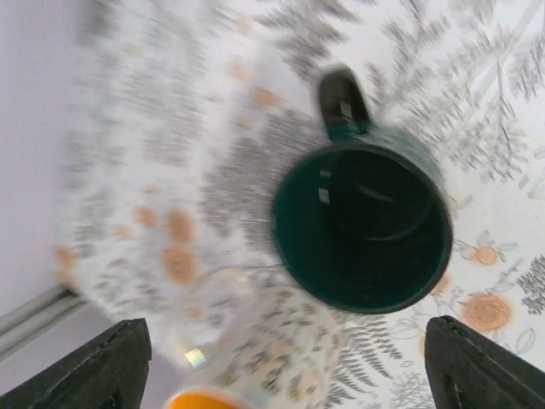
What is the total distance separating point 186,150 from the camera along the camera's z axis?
0.302m

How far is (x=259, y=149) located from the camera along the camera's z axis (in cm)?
27.6

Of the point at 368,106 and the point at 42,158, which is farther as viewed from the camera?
the point at 42,158

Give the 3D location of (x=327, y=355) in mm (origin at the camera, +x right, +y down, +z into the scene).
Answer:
(39, 106, 258)

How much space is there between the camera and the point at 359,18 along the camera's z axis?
8.68 inches

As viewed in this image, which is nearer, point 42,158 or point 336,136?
point 336,136

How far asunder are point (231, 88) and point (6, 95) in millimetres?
174

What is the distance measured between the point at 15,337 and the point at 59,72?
29.1 centimetres

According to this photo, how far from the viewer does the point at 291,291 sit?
0.295 metres

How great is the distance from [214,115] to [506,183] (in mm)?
203

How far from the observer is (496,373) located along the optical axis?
2.44 inches

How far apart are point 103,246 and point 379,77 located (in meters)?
0.313

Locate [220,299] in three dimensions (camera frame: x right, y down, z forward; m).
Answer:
(-0.047, 0.088, 0.341)

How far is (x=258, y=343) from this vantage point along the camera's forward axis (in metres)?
0.234

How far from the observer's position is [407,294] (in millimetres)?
179

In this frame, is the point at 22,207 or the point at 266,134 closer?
the point at 266,134

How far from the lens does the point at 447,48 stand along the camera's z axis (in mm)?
207

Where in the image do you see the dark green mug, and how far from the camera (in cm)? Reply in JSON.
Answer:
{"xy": [361, 223], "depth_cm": 25.9}
